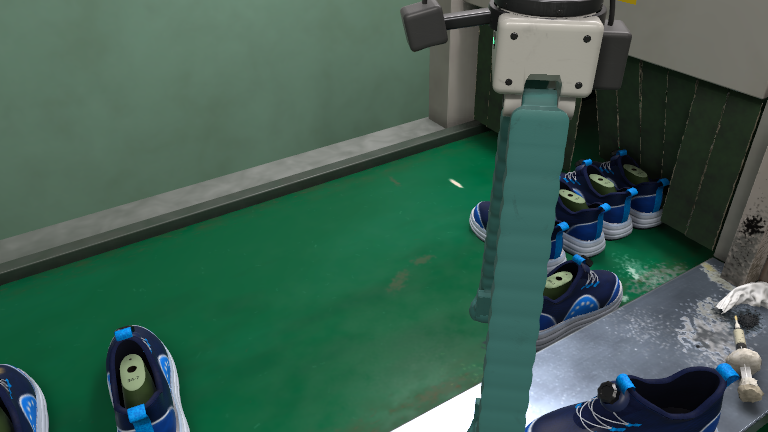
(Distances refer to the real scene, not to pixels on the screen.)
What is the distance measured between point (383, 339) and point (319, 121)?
1321 millimetres

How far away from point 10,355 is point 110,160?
0.997 meters

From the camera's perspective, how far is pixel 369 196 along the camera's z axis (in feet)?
3.994

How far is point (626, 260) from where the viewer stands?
1021 mm

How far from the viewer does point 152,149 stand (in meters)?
1.815

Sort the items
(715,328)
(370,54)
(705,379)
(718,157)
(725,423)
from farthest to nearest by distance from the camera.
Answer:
(370,54), (718,157), (715,328), (725,423), (705,379)

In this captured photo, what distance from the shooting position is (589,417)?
622 millimetres

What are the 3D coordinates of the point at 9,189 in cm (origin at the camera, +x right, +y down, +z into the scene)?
(-103.8, -7.3, 165.6)

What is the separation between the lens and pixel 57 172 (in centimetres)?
170.2

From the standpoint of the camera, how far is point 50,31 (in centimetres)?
153.2

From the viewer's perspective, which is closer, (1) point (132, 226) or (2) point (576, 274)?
(2) point (576, 274)

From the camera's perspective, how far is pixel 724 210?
36.34 inches

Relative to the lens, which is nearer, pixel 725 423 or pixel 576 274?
pixel 725 423

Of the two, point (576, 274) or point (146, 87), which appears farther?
point (146, 87)

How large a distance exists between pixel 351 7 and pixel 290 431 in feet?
4.992

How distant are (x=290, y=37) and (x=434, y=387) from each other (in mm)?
1384

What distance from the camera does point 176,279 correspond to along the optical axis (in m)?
1.012

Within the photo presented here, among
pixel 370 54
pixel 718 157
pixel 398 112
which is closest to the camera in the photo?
pixel 718 157

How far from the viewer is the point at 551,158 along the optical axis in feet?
1.177

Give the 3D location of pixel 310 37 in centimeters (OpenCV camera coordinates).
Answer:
(-23.6, -57.2, 191.5)

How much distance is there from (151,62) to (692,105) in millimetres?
1401

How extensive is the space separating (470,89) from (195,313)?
0.827 m

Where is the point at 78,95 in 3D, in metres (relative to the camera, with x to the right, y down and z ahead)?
(-0.837, -0.330, 1.637)
